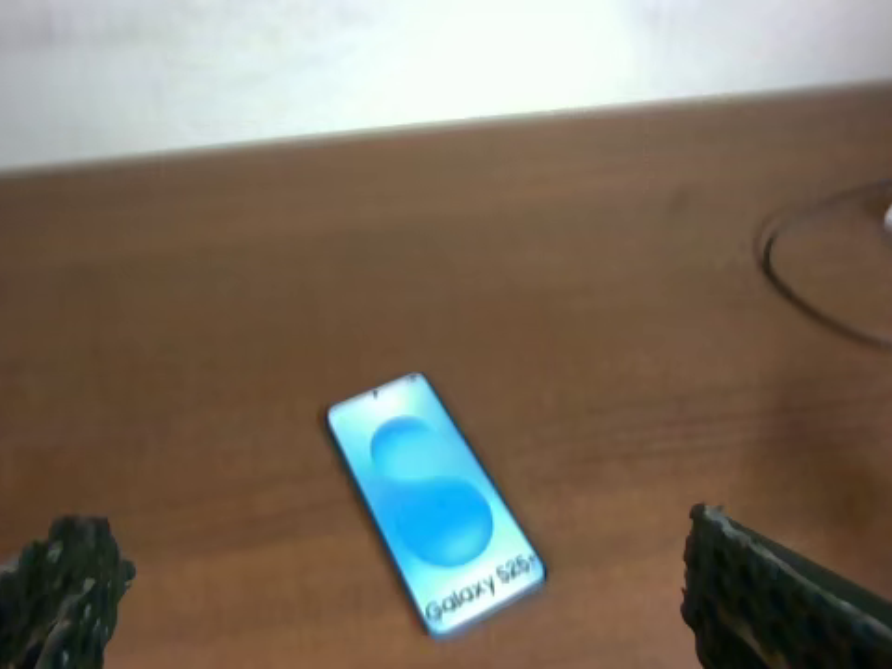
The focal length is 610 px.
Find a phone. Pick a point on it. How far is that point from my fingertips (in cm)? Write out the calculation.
Where the fingertips would meet: at (400, 549), depth ≈ 9.5 cm
Phone: at (461, 549), depth ≈ 34.3 cm
Forward = object depth − fingertip depth = 34.3 − 9.5 = 24.8 cm
Right of the fingertips ≈ 3.2 cm
Down from the fingertips ≈ 8.8 cm
Total distance = √(forward² + right² + down²) = √(24.8² + 3.2² + 8.8²) = 26.5 cm
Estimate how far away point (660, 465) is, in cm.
38.3
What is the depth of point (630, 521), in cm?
35.9
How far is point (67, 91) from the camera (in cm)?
54.3
